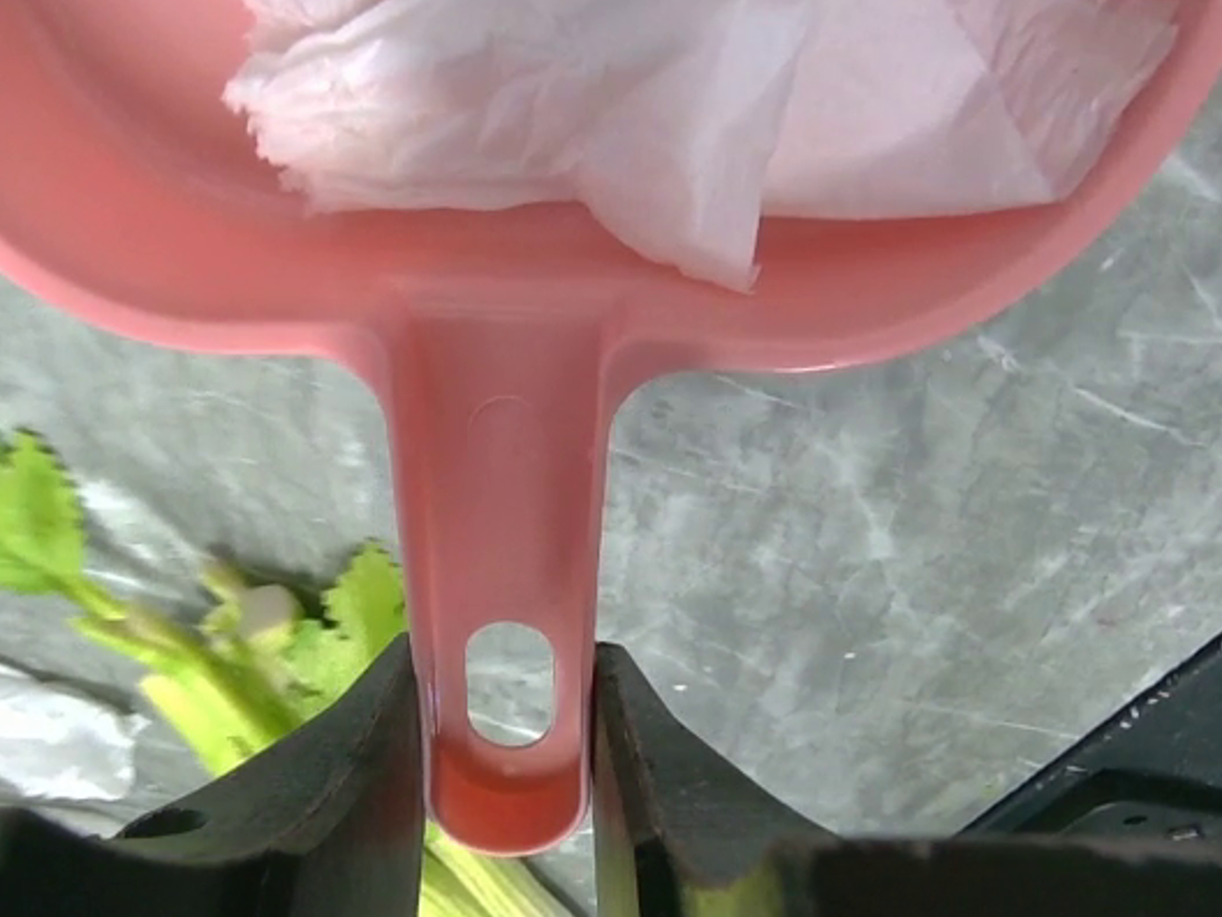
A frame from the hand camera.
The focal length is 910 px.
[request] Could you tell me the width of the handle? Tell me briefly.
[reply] 0.024m wide.
